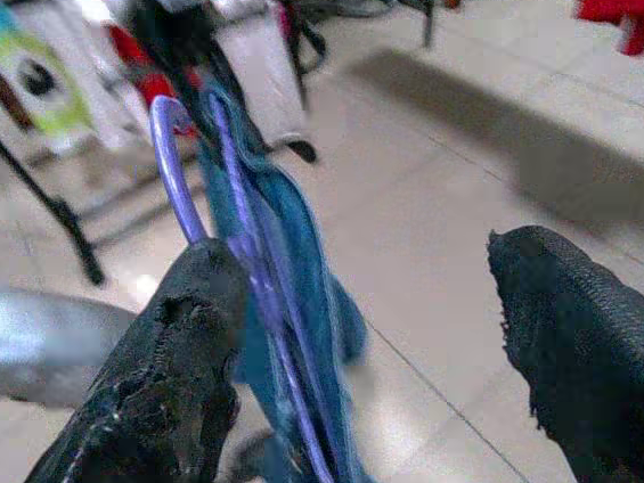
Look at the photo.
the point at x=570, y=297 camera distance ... 7.1 centimetres
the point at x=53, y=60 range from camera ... 101.6 centimetres
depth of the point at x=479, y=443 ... 81.6 centimetres
